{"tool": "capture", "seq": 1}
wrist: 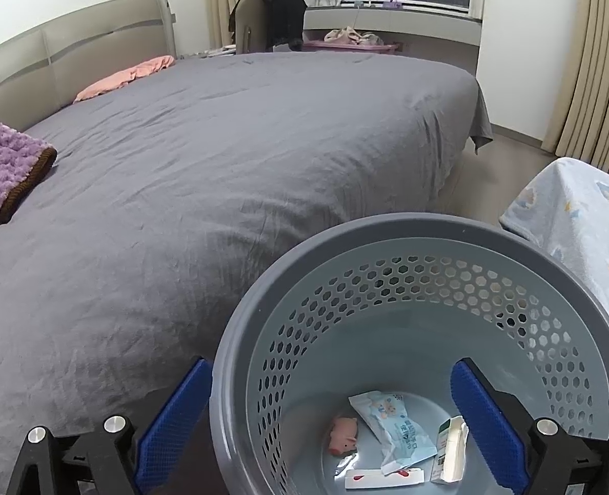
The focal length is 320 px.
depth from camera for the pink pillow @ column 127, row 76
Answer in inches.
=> 56.7
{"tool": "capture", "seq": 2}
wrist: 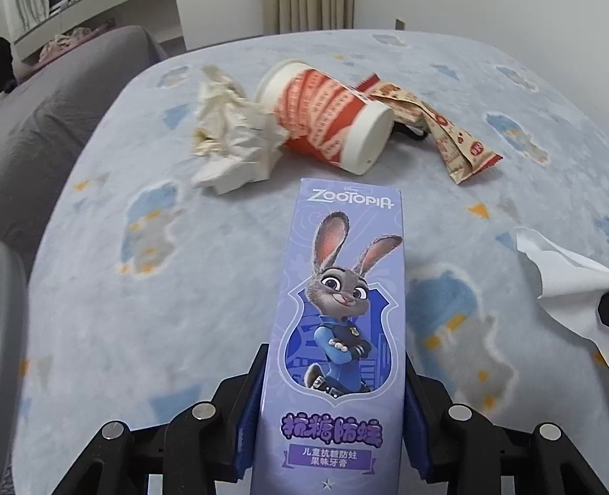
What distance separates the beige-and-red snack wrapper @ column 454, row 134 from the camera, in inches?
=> 7.9
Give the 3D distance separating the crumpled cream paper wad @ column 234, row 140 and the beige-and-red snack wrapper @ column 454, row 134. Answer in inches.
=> 6.1
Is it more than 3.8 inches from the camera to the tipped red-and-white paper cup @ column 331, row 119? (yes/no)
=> yes
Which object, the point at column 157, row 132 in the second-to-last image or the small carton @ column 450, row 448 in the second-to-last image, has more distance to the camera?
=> point at column 157, row 132 in the second-to-last image
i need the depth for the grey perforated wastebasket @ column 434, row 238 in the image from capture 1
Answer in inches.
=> 9.5
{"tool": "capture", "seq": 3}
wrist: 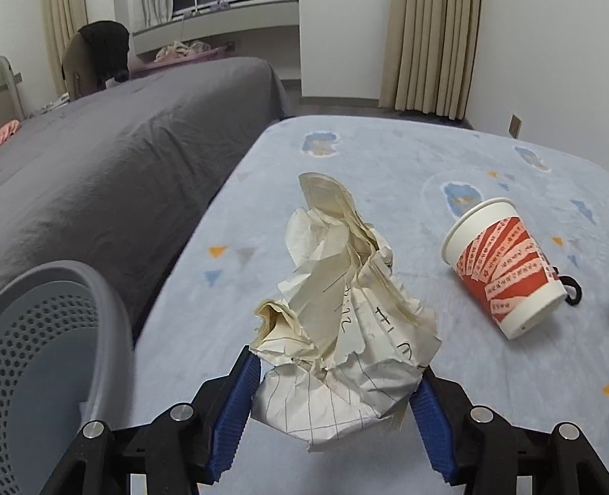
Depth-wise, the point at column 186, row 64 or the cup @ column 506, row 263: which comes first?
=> cup @ column 506, row 263
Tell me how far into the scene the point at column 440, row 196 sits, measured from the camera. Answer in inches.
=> 12.4
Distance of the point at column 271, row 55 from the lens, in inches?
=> 88.2
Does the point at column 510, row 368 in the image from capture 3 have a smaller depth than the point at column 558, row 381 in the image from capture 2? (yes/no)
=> no
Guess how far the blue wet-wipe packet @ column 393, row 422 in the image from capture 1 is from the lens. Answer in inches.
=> 12.4
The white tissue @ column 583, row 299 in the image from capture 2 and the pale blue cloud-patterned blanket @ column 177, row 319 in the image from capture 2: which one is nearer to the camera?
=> white tissue
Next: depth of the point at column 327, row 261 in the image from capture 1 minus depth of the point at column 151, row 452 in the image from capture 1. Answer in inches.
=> 6.7
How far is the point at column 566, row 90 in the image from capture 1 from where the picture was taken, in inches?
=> 46.0
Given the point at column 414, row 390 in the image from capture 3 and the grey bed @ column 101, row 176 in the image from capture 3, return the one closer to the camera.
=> point at column 414, row 390 in the image from capture 3
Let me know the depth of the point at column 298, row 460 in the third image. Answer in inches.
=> 5.5
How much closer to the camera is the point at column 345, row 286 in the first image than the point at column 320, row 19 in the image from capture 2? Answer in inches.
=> 50.4
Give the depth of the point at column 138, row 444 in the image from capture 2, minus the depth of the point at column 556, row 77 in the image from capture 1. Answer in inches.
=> -45.8
